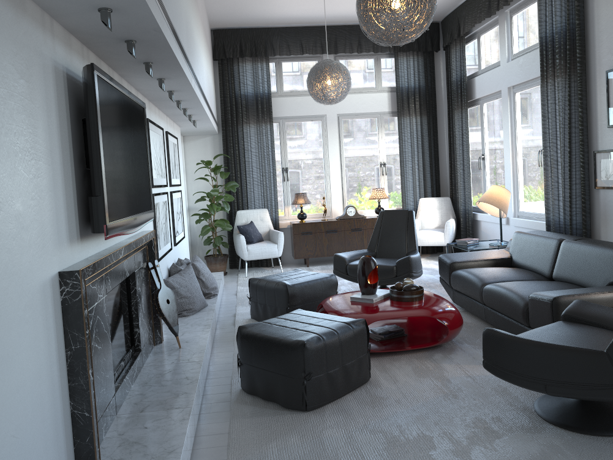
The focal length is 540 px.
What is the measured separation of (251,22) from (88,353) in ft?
19.7

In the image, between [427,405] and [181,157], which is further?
[181,157]

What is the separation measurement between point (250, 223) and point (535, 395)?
484 centimetres

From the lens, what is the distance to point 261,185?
749cm

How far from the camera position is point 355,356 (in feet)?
10.1

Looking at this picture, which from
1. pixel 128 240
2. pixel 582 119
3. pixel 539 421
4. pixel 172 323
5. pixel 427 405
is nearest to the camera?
pixel 539 421

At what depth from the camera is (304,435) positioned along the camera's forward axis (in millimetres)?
2573

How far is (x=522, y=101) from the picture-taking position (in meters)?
5.91

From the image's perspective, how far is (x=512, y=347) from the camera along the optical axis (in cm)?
245

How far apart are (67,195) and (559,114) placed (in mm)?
4415

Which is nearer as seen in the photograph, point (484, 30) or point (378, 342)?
point (378, 342)

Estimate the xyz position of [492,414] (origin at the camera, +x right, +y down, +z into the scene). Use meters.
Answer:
(0.90, 0.89, 2.66)

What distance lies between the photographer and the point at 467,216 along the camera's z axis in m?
7.21

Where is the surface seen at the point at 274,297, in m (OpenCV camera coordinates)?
(-0.26, 0.55, 4.44)

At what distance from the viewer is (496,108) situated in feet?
21.3

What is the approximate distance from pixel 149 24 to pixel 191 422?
1.77m

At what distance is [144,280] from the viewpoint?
3.45 m

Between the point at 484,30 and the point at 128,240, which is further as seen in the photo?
the point at 484,30

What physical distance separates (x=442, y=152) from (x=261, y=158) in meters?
2.65

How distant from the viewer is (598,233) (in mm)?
4726

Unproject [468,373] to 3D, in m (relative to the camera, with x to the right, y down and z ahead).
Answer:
(0.94, 0.83, 3.20)

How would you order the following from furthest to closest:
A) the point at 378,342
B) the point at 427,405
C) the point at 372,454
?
the point at 378,342, the point at 427,405, the point at 372,454

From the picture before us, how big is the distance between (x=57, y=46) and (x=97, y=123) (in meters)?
0.33
